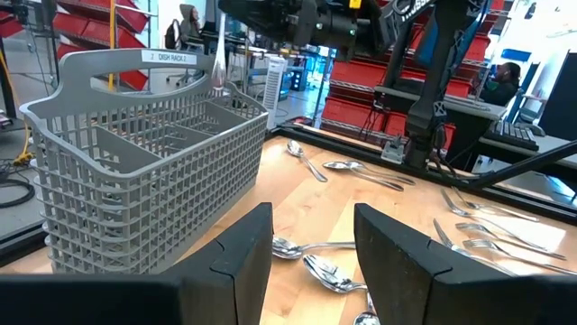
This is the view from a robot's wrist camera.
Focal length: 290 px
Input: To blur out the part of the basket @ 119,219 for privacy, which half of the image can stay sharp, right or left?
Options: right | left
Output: right
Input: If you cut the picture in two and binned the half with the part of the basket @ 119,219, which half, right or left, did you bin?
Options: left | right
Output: left
